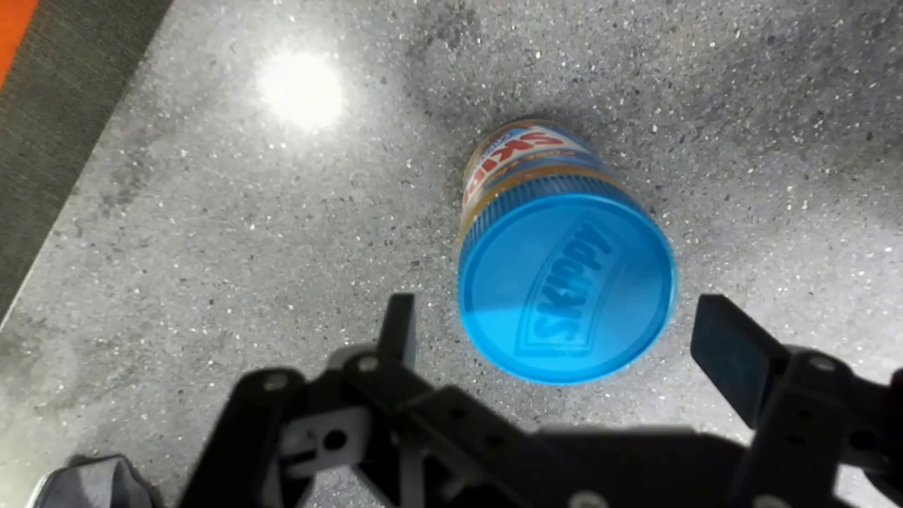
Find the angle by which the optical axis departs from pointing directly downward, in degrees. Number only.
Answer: 24
